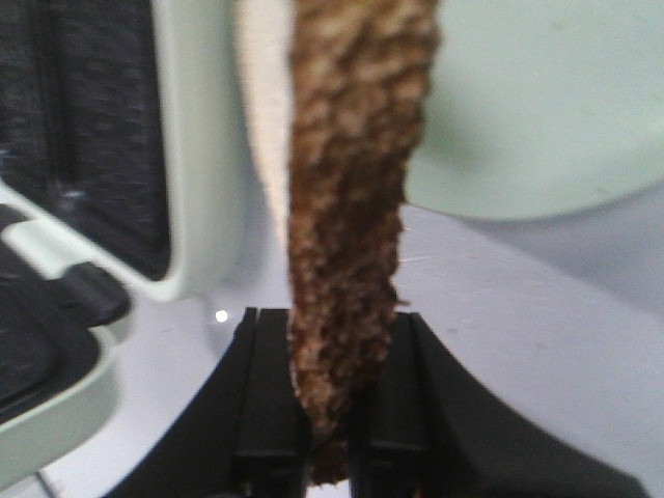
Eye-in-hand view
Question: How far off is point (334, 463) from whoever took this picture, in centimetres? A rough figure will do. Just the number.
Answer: 9

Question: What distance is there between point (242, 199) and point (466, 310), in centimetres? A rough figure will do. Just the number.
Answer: 12

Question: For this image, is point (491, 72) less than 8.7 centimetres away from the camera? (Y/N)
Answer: N

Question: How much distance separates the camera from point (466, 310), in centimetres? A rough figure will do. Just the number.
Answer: 18

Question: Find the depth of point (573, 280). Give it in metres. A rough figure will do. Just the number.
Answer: 0.16

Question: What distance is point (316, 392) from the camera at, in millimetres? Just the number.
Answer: 80

